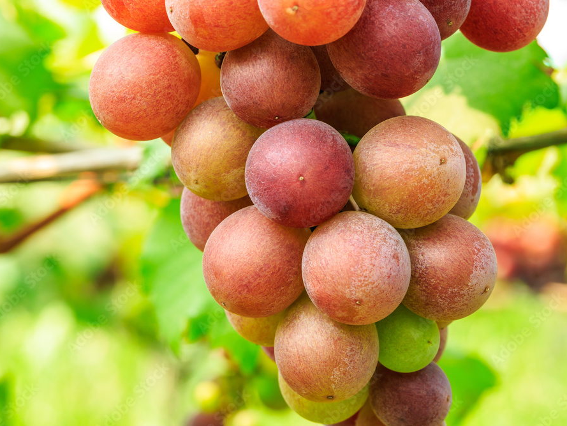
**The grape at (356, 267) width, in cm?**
About 2.3 centimetres.

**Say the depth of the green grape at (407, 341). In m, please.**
The green grape at (407, 341) sits about 0.137 metres away.

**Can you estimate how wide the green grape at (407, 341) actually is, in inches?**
I'd say 0.6 inches.

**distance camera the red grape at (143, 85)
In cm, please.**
I'd estimate 13.2 centimetres.

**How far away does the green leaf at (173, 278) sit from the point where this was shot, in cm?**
22.5 centimetres from the camera.

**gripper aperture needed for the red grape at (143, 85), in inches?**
Somewhere near 1.0 inches.

